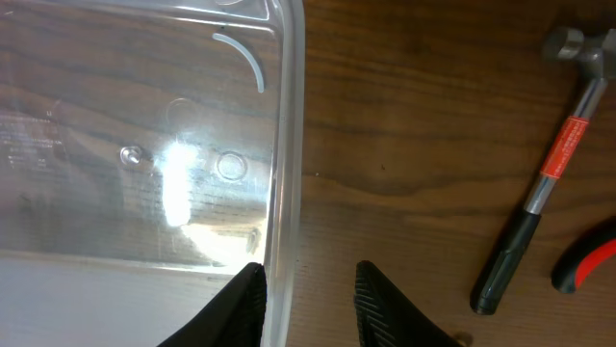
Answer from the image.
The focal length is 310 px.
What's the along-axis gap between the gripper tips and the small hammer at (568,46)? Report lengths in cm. about 9.5 centimeters
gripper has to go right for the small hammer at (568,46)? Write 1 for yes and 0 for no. 1
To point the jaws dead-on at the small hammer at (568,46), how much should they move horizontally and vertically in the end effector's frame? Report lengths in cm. right 13.0 centimeters, up 6.4 centimeters
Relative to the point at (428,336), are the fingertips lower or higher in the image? higher
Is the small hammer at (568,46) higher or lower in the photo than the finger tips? higher
